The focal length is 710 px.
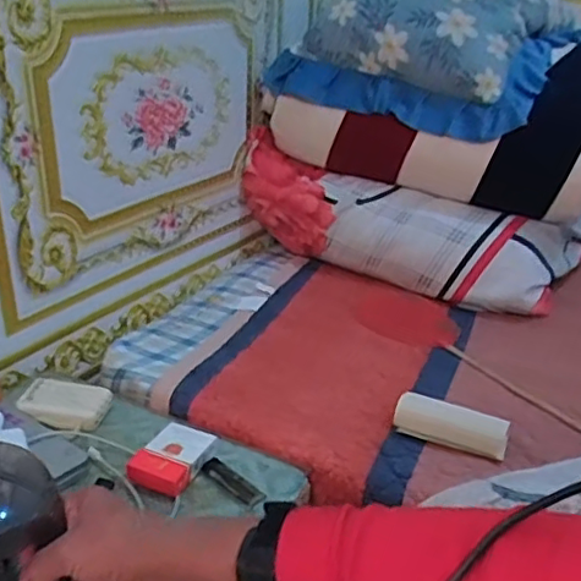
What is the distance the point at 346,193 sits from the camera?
1.216 metres

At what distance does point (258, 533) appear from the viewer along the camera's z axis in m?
0.400

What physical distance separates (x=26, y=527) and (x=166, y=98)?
0.742m

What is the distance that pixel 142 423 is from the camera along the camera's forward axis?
2.706 ft

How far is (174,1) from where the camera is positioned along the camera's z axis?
102.6cm

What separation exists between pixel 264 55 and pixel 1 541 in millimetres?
990

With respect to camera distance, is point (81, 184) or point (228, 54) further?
point (228, 54)

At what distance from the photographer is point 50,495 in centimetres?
47.2

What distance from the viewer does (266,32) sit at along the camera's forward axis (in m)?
1.233

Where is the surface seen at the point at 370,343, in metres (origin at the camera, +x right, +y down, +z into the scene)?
(0.114, 0.078, 1.027)

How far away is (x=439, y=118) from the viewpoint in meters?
1.120

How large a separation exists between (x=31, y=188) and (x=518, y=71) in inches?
29.14

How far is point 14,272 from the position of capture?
85.8 cm

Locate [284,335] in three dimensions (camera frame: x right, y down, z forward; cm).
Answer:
(-1.0, 6.8, 103.4)

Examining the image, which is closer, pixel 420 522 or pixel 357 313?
pixel 420 522

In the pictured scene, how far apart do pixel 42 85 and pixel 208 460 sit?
1.577ft

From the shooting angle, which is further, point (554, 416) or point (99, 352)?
point (99, 352)

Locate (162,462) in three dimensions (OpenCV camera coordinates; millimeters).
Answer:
(-131, 176, 700)

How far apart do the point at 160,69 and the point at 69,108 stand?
18.8cm

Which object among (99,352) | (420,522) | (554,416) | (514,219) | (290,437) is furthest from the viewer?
(514,219)

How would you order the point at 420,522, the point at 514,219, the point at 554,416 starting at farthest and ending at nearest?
1. the point at 514,219
2. the point at 554,416
3. the point at 420,522

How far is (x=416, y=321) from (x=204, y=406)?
409 mm

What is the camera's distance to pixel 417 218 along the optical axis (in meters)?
1.175
